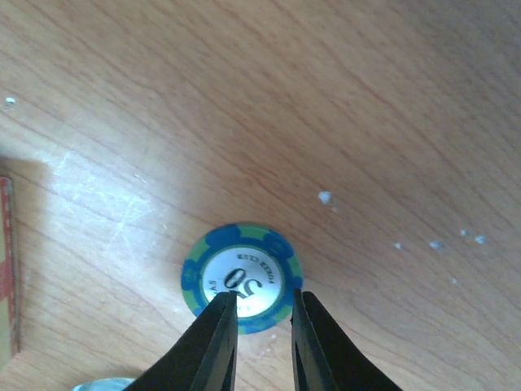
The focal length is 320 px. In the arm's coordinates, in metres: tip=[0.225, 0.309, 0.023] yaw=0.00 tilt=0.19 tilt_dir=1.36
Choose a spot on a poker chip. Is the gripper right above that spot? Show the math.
Poker chip: at (248, 260)
Going straight down, the gripper lands at: (263, 291)
Gap right in the picture ≈ -0.005 m
Gap up in the picture ≈ 0.011 m
Picture right, in the arm's axes = (cos(yaw), sin(yaw)) = (cos(0.00), sin(0.00)) = (1.000, 0.000)
Picture up, in the arm's axes = (-sin(yaw), cos(yaw)) = (0.000, 1.000)
Move = gap right · picture right + gap up · picture up = -0.005 · (1.000, 0.000) + 0.011 · (0.000, 1.000) = (-0.005, 0.011) m
New position = tip + move = (0.225, 0.309) + (-0.005, 0.011) = (0.220, 0.320) m
Length of the move = √((-0.005)² + 0.011²) = 0.012 m
Lined up (within 0.02 m)? 0.012 < 0.02, so yes
